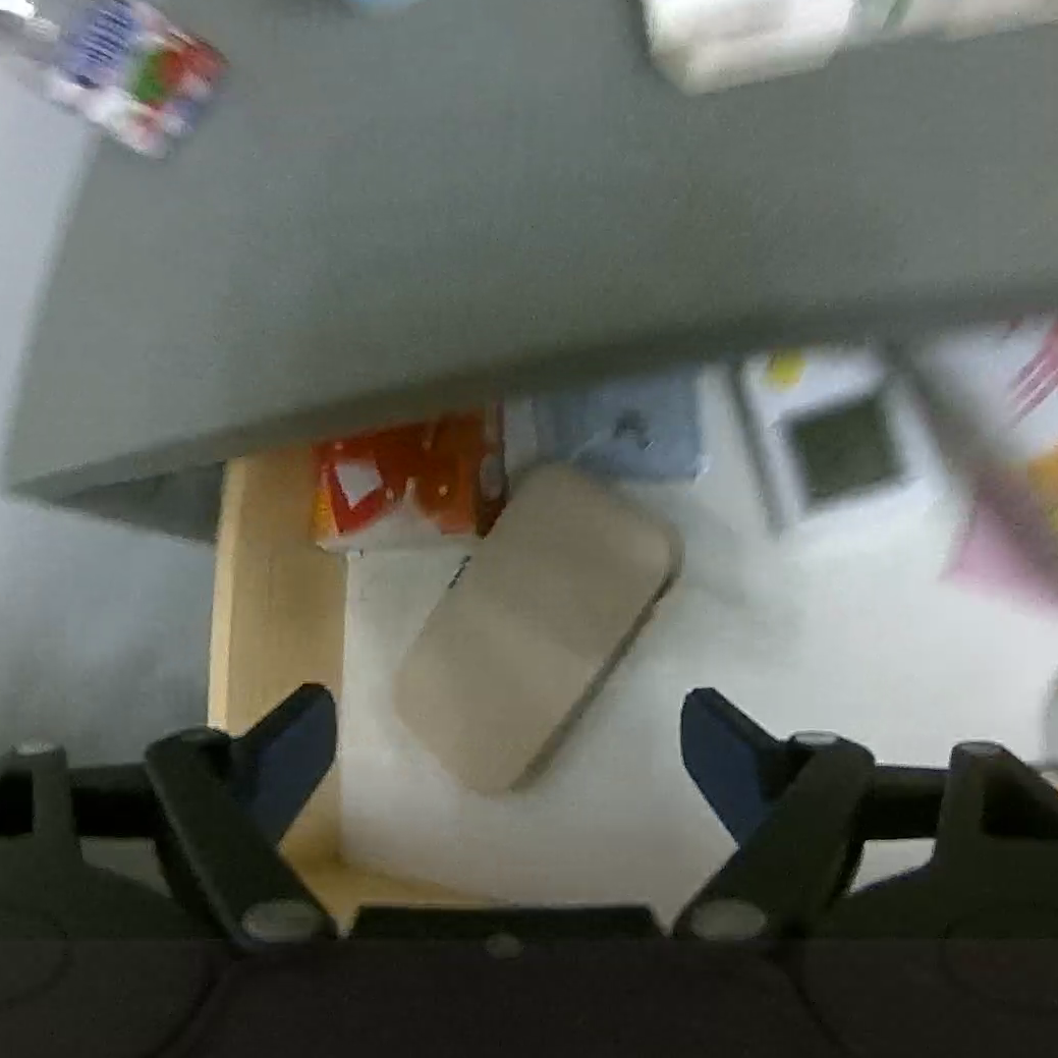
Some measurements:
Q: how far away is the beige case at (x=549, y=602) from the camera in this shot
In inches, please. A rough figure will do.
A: 10
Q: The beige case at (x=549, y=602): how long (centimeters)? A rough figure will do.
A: 11
